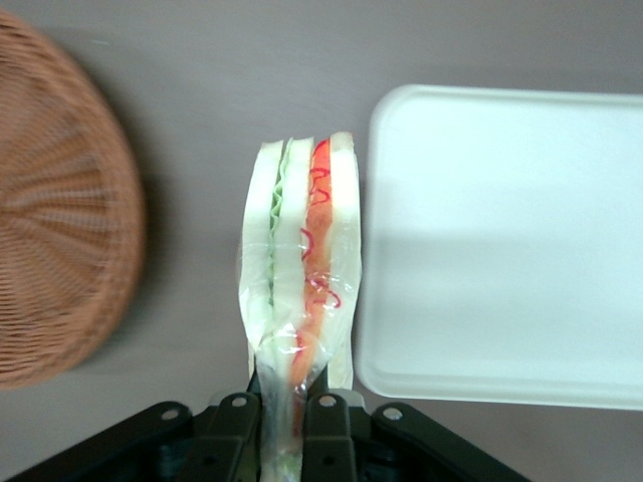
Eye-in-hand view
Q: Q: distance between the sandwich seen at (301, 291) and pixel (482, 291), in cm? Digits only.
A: 24.7
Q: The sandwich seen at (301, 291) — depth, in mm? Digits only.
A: 141
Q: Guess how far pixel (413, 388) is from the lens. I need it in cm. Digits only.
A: 35.3
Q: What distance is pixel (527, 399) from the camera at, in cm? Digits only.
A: 35.6
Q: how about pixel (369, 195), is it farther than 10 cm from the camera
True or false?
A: true
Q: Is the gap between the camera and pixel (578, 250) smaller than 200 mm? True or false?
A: false
